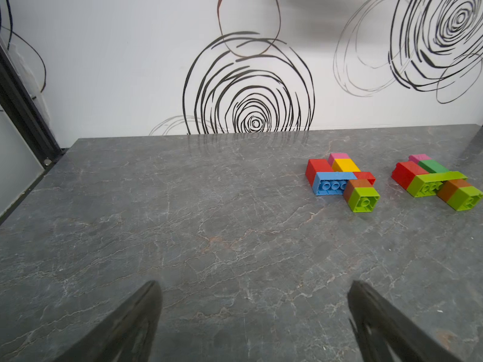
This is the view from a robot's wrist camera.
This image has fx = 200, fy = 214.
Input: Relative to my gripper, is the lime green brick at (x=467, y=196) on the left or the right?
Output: right
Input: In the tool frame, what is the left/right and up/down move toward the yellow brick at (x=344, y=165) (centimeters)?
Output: 15.7 cm right; 4.8 cm down
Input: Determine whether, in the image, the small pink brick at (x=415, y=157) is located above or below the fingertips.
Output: above
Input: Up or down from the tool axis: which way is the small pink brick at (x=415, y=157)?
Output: down
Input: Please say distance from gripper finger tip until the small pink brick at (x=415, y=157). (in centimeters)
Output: about 44.3 cm
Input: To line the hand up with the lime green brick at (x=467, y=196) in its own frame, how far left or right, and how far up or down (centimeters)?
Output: 33.2 cm right; 7.3 cm down
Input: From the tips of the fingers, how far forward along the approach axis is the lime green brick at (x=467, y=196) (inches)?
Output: about 8.3 in
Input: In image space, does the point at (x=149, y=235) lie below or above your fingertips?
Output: above
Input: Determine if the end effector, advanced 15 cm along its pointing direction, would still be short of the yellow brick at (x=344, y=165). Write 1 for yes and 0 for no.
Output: 1
